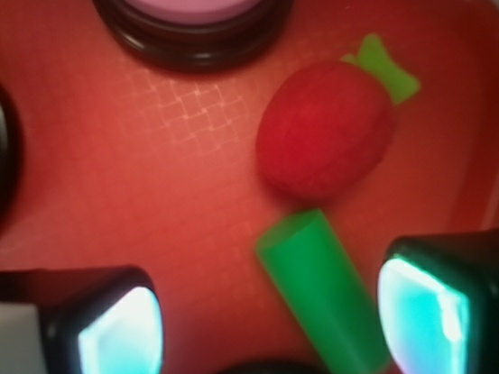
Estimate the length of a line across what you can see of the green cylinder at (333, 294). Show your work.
Physical span ≈ 2.8 cm
Edge pixels: (296, 317), (361, 279)
Span in pixels = √((361 - 296)² + (317 - 279)²) = 75 px
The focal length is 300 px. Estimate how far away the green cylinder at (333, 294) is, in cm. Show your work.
Distance from the camera = focal length · physical span / span in pixels = 300 · 2.8 / 75 = 11.2 cm
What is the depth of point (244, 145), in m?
0.128
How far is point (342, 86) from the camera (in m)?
0.095
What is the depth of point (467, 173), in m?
0.145
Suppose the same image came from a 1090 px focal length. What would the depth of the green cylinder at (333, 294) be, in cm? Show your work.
Distance from the camera = focal length · physical span / span in pixels = 1090 · 2.8 / 75 = 40.7 cm
